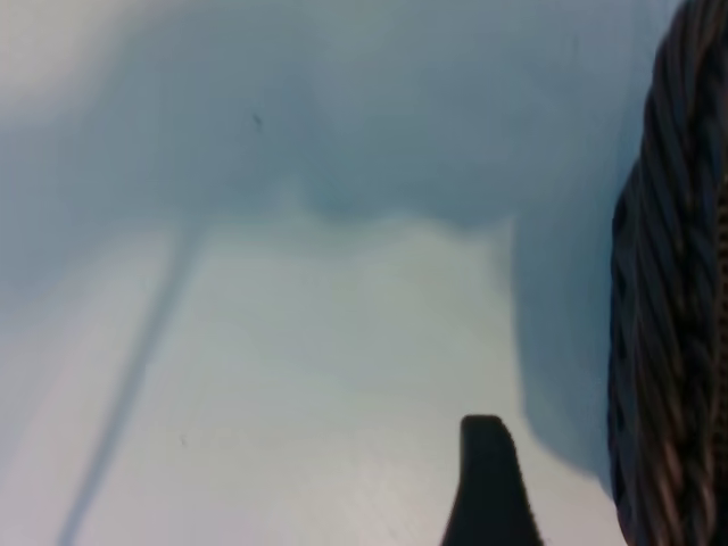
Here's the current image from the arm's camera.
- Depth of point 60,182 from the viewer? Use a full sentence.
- The distance between the lens and point 60,182 is 19.3 centimeters.
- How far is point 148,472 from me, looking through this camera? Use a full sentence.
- The depth of point 148,472 is 19.8 centimeters.
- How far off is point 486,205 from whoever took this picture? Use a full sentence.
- Relative to the camera, point 486,205 sits at a depth of 19.1 centimeters.
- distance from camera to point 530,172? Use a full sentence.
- Looking through the camera, point 530,172 is about 19.0 centimeters away.
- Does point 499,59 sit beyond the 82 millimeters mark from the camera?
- yep
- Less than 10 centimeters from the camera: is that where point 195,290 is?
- nope
